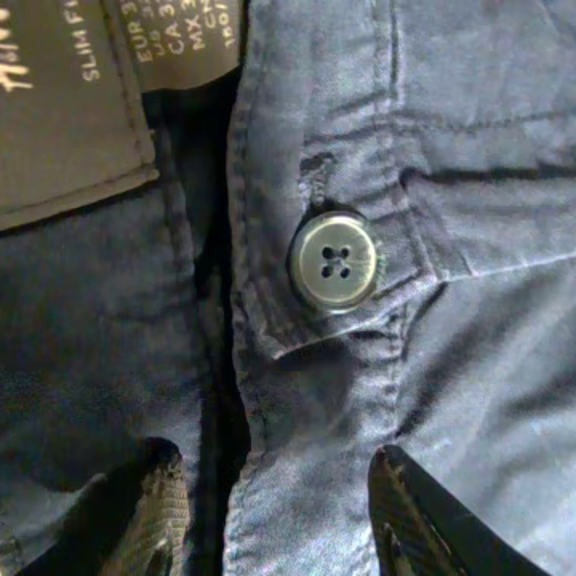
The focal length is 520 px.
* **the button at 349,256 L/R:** Right.
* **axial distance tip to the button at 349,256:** 0.02 m.
